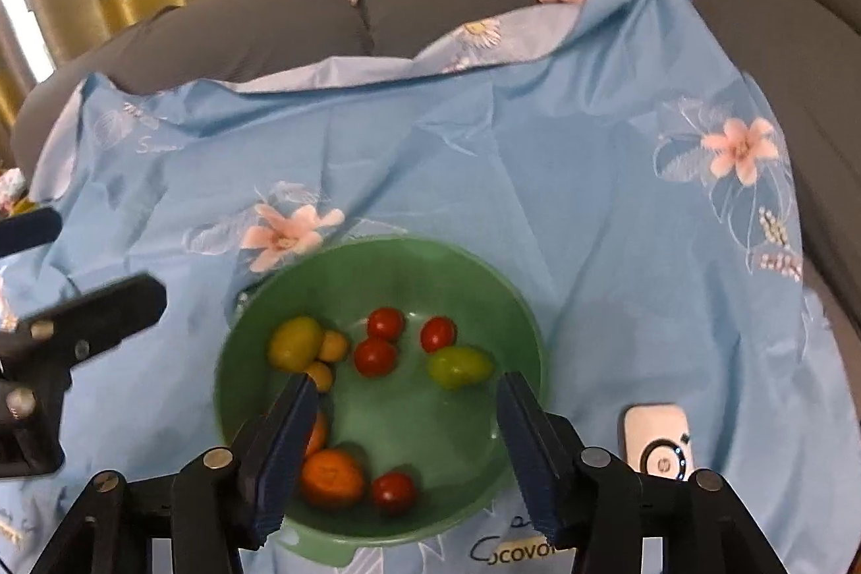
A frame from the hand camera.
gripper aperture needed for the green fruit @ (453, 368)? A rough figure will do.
3 centimetres
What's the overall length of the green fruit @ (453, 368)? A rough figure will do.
4 centimetres
